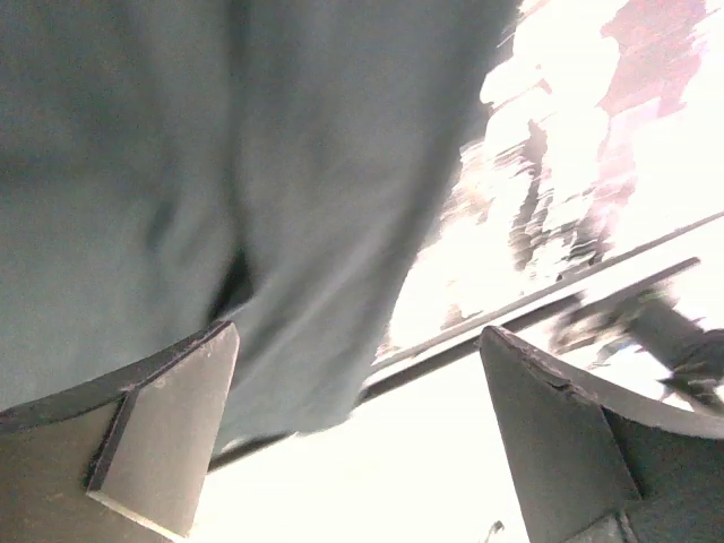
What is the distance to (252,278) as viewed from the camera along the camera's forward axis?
213mm

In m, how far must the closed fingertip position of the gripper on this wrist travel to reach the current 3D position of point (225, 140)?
0.09

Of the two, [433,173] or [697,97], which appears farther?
[697,97]

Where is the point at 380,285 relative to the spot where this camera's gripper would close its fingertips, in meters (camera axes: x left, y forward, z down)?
(-0.012, 0.108, -0.013)

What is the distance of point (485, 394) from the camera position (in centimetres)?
41.4

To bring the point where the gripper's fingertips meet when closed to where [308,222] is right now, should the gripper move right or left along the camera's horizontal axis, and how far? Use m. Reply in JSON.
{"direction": "left", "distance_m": 0.024}

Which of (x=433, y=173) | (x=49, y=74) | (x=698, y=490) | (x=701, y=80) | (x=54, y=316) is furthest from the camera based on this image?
(x=701, y=80)

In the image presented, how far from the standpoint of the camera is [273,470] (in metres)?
0.33

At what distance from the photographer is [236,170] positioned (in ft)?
0.58

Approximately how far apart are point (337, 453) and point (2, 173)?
0.976ft

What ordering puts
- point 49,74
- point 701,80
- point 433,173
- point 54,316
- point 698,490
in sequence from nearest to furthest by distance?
point 698,490
point 49,74
point 54,316
point 433,173
point 701,80

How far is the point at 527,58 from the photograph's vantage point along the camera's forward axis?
7.98 inches

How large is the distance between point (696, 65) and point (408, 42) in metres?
0.20

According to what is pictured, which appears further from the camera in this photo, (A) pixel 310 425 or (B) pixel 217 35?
(A) pixel 310 425

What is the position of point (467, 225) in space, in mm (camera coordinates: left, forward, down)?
(-61, 258, -29)

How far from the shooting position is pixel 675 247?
15.80 inches

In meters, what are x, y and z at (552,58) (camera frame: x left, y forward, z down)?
(-0.090, 0.209, -0.104)

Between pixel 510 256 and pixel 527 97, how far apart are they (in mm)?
111

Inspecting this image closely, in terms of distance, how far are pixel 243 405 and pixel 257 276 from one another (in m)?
0.10

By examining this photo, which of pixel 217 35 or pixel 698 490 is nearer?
pixel 698 490

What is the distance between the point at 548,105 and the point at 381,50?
104 mm

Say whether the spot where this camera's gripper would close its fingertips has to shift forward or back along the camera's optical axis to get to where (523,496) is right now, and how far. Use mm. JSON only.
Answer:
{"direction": "back", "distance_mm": 39}

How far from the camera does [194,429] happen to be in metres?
0.11

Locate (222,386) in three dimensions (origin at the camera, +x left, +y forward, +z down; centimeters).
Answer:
(4.3, 13.3, 3.3)

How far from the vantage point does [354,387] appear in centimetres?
31.5

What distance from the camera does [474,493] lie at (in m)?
0.61

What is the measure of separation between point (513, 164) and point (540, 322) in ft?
0.60
